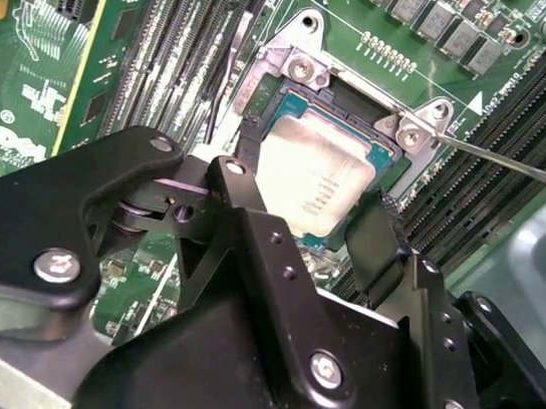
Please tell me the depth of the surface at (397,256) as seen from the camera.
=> About 12.1 cm.
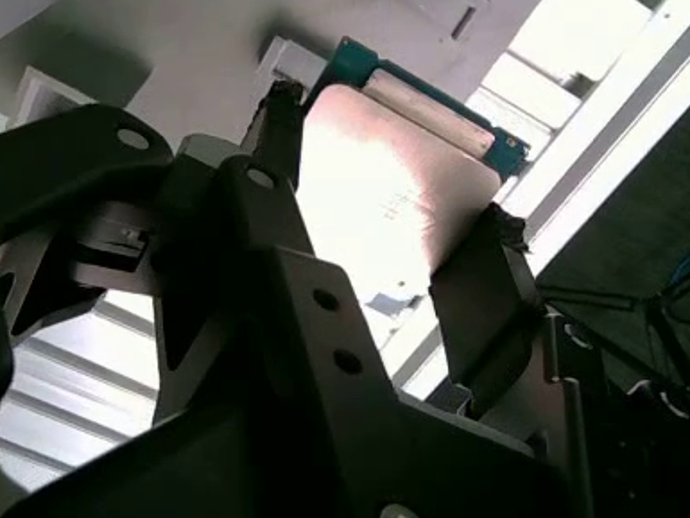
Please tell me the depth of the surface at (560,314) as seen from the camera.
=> About 12.2 cm.
